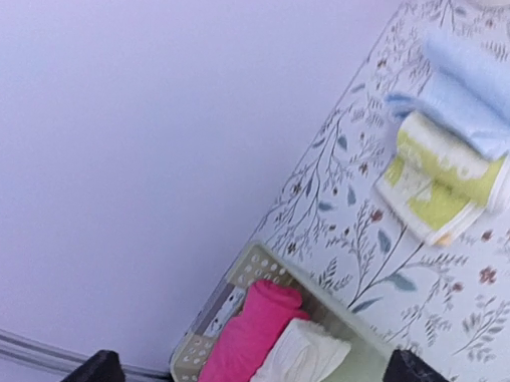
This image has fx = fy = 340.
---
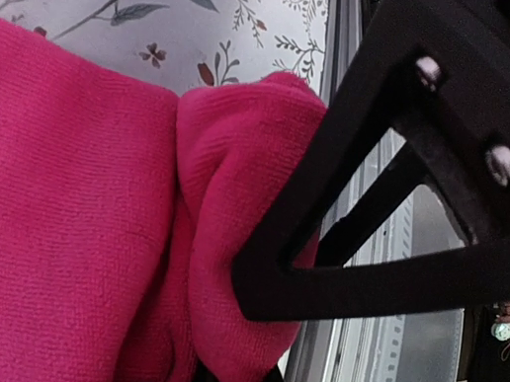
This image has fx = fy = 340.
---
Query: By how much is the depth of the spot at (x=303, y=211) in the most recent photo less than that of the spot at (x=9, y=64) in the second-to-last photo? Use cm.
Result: 22.3 cm
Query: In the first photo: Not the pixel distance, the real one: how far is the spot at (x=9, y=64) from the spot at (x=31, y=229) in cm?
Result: 20.3 cm
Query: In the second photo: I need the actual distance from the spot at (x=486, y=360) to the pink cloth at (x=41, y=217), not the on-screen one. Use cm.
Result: 100.9 cm
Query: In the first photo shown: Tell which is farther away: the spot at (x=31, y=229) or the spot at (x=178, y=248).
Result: the spot at (x=178, y=248)
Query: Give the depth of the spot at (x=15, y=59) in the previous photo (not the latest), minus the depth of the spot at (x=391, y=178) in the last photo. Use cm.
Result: 18.5 cm
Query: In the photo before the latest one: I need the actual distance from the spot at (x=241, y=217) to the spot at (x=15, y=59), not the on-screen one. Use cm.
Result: 37.4 cm
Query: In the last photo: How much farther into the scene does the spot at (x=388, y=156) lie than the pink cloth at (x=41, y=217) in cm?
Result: 20.5 cm
